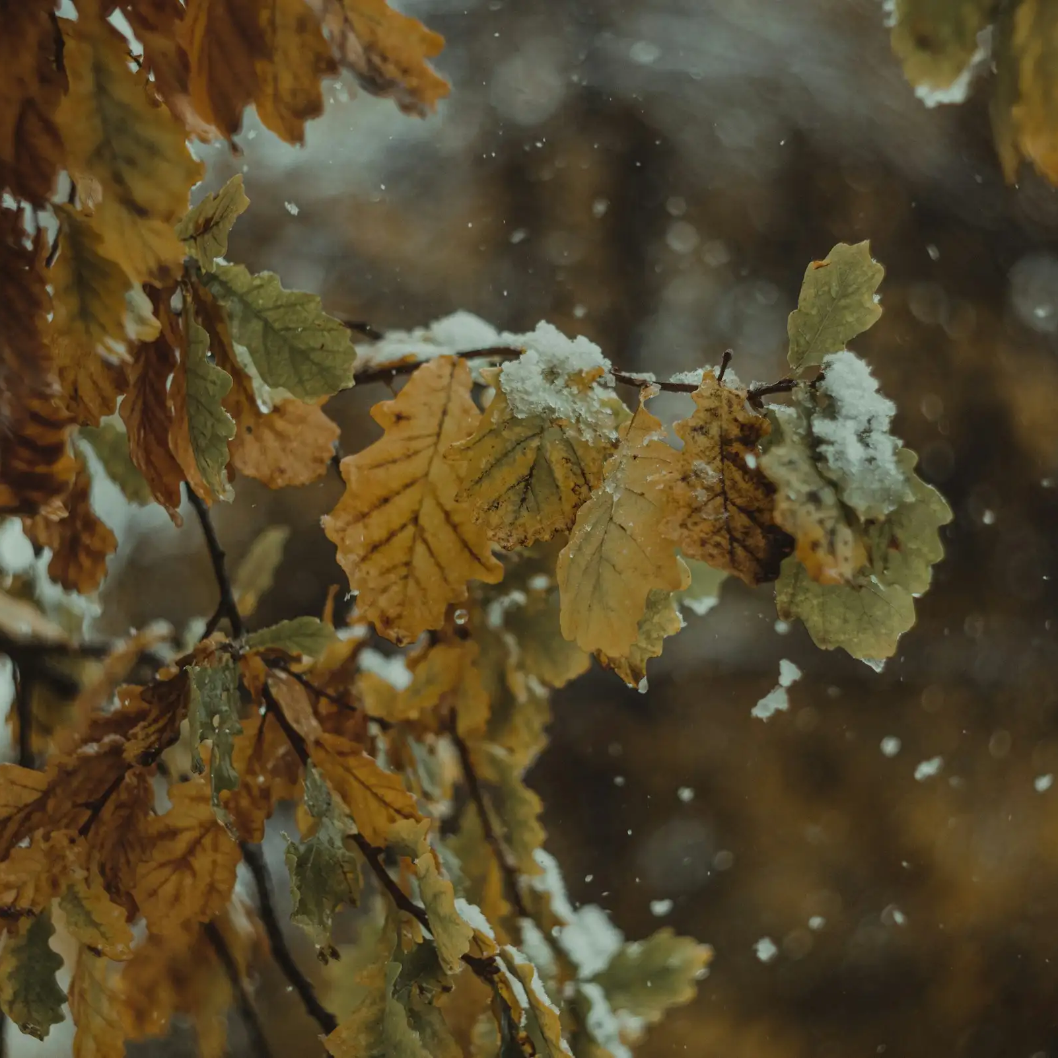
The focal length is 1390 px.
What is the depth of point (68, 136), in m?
0.437
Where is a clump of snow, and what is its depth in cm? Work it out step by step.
Position in the image: (859, 438)
Endpoints: (838, 352), (878, 517)
Apparent size = √((878 − 838)² + (517 − 352)²) = 170 px
Physical size ≈ 5.2 cm
Distance from the camera = focal length × physical size / apparent size = 1390 × 5.2 / 170 = 42.5 cm
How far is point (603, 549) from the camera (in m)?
0.448
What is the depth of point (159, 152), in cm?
43.5
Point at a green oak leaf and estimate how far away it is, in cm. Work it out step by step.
Position in the image: (833, 304)
Endpoints: (794, 371), (868, 244)
Apparent size = √((868 − 794)² + (371 − 244)²) = 147 px
Physical size ≈ 4.6 cm
Distance from the camera = focal length × physical size / apparent size = 1390 × 4.6 / 147 = 43.5 cm
